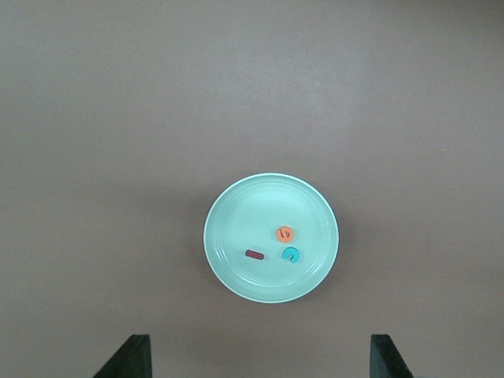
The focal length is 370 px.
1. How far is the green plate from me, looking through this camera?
56.0 centimetres
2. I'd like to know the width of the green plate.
19.7 centimetres
